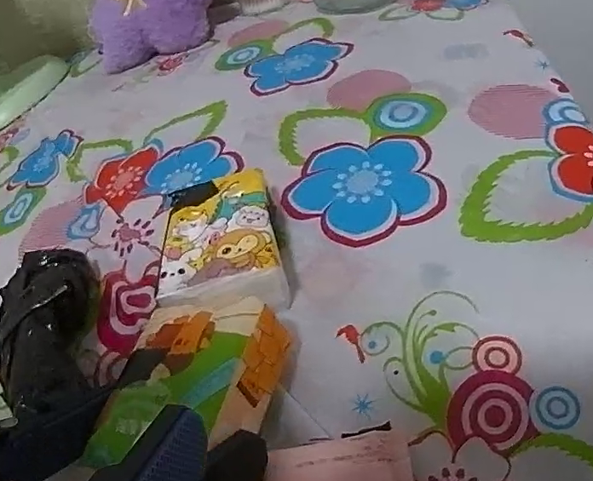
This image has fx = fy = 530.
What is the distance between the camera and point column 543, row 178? 22.5 centimeters
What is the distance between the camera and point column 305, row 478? 14.7 centimeters
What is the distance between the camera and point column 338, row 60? 37.4 centimeters
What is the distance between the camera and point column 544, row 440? 14.0 centimeters
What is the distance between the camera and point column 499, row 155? 24.5 centimeters
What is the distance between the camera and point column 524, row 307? 17.8 centimeters
